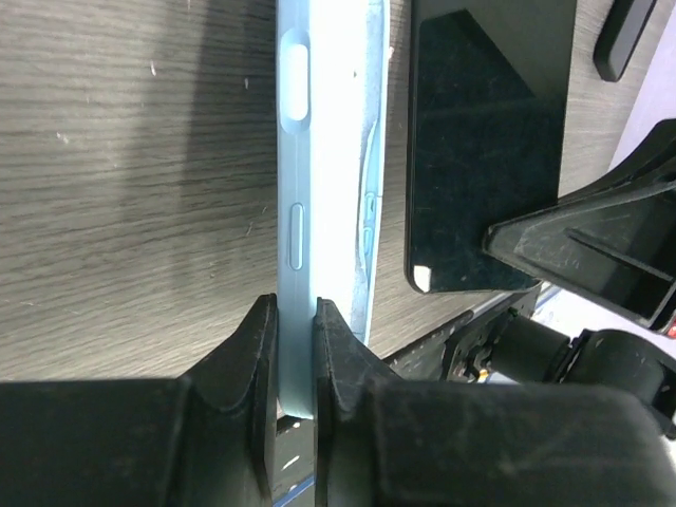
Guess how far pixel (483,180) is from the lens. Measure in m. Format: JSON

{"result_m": 0.217}

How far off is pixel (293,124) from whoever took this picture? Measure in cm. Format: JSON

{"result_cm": 11.8}

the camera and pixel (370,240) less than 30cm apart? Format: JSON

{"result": true}

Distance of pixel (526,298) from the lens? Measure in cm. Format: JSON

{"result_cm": 51.4}

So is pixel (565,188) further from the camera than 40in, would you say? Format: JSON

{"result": false}

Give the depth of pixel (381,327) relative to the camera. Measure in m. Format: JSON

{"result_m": 0.300}

